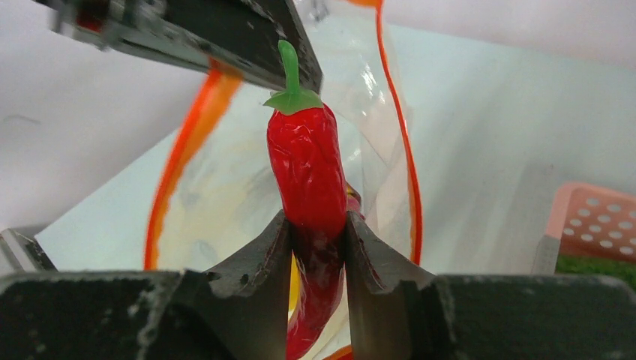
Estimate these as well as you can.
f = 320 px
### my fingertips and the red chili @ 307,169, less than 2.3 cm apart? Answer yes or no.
No

